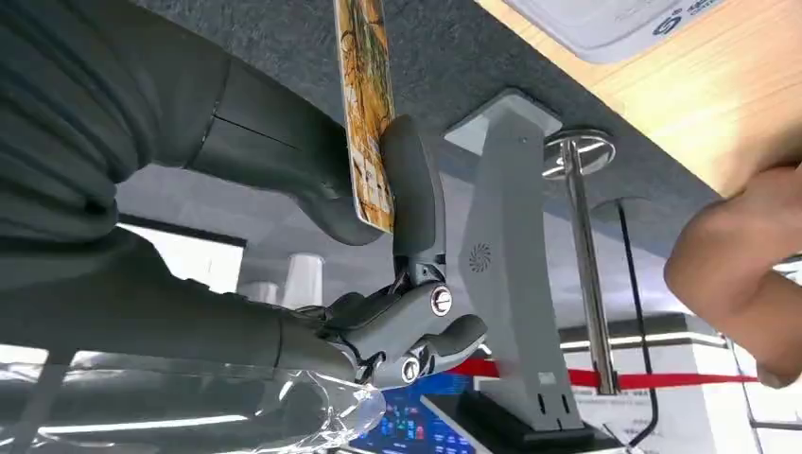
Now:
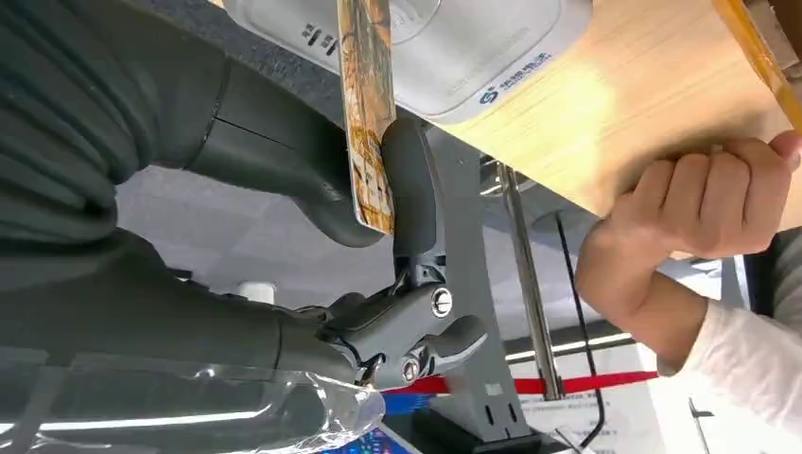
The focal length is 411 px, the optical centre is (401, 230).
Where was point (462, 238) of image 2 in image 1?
[521, 220]
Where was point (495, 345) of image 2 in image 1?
[550, 333]
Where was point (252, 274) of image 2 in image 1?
[303, 247]
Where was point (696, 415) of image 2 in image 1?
[754, 426]
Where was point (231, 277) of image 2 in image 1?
[283, 249]
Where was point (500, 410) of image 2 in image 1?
[553, 400]
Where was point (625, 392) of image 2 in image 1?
[679, 393]
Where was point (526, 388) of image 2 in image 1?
[580, 379]
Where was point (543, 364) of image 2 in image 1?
[598, 357]
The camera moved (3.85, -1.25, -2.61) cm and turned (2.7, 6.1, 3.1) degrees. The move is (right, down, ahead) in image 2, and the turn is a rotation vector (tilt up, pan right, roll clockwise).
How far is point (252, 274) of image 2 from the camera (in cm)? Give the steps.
Match in image 1: (303, 247)
Lens distortion: small
Without the rotation = (303, 247) rotated by (-2.7, -6.1, -3.1) degrees = (257, 274)
Shift in x = 257 - 252 = 5 px, too small to triangulate
Depth ≈ 268.4 cm
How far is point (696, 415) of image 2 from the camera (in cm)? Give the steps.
Match in image 1: (754, 426)
Lens distortion: small
Without the rotation = (754, 426) rotated by (-2.7, -6.1, -3.1) degrees = (700, 416)
Shift in x = 700 - 696 = 4 px, too small to triangulate
Depth ≈ 498.5 cm
